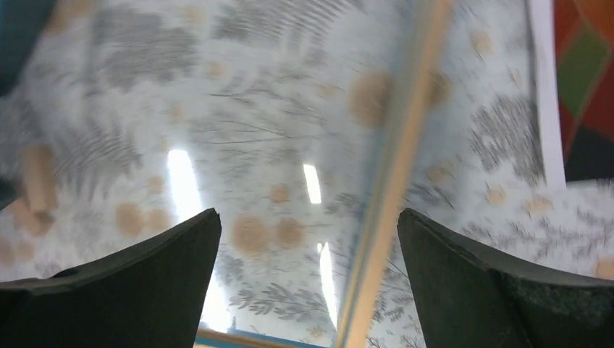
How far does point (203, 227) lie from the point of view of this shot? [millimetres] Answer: 127 millimetres
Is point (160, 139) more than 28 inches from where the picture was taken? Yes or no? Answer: no
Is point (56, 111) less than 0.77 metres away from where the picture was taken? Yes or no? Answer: yes
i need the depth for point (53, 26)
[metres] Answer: 0.345 metres
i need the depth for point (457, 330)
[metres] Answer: 0.090 metres
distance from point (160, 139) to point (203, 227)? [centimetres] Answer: 23.2 centimetres
